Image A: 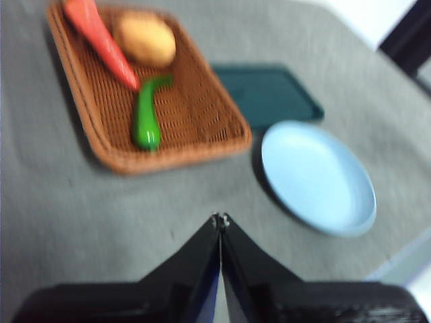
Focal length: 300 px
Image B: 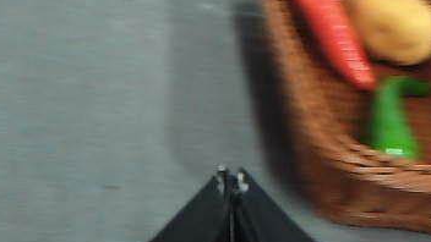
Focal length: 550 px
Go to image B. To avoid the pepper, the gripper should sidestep left.
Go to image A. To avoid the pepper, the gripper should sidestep right.
